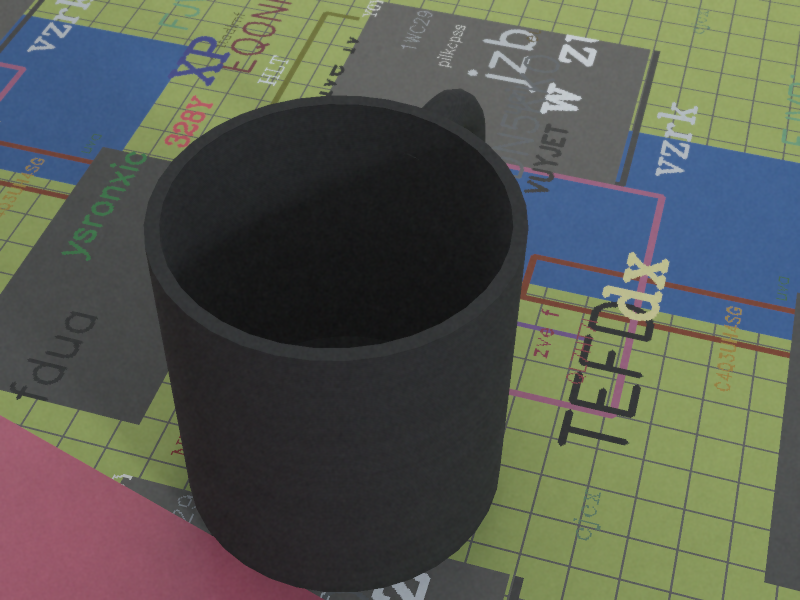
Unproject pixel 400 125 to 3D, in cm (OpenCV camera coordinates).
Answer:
(0.0, -3.8, 27.9)

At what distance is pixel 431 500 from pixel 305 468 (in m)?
0.032

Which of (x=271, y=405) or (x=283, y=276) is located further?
(x=283, y=276)

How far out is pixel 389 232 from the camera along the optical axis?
30.4cm

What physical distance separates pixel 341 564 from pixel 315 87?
0.602 feet

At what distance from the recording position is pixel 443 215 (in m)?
0.291

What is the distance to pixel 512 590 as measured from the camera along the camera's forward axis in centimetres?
28.9

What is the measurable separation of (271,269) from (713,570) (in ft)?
0.409

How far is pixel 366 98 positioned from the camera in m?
0.280

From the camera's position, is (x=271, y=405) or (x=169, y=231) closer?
(x=271, y=405)

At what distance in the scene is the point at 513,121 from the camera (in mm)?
401

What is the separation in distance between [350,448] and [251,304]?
75 mm

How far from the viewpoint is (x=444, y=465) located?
0.867ft

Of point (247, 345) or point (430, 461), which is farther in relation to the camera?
point (430, 461)

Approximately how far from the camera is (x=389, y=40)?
0.429 metres

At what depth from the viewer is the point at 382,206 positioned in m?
0.299

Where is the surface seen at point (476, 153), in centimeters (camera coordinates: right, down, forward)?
(1.6, -3.1, 26.9)
